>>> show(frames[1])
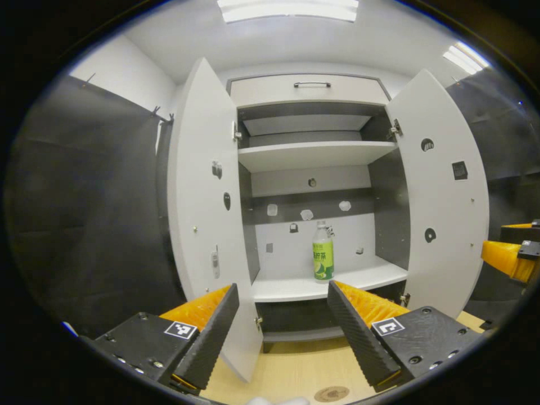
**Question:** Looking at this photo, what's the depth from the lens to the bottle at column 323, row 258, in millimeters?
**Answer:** Looks like 478 millimetres.

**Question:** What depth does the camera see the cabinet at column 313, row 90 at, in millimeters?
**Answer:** Roughly 410 millimetres.

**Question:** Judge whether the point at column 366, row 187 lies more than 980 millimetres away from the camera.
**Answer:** No

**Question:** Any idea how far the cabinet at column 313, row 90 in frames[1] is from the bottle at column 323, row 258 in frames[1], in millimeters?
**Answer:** I get 555 millimetres.

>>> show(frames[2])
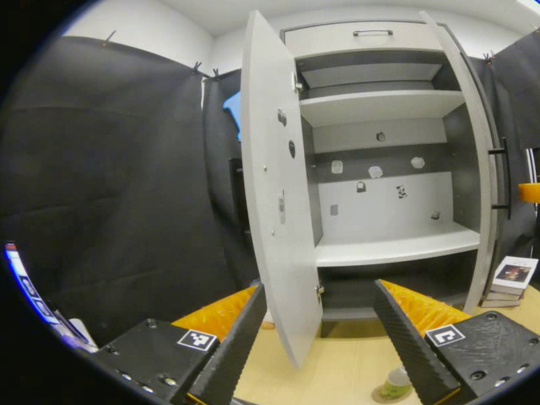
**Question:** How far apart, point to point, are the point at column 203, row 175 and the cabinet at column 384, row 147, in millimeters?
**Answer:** My estimate is 837 millimetres.

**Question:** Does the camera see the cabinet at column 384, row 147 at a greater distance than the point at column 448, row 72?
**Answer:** Yes

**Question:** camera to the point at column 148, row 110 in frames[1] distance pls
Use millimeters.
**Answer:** I'd estimate 750 millimetres.

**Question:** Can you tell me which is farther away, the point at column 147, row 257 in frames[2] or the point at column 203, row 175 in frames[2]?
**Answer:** I'd go with the point at column 203, row 175 in frames[2].

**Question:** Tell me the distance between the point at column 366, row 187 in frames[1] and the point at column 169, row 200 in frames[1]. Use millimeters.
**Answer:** Straight line: 688 millimetres.

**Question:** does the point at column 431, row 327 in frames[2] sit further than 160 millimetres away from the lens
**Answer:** No

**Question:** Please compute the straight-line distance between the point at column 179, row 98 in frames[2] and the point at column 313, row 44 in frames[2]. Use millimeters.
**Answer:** Somewhere around 732 millimetres.

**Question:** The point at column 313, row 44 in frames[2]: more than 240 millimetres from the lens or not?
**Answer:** Yes

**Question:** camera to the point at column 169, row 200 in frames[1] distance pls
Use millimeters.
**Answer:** Roughly 174 millimetres from the viewpoint.

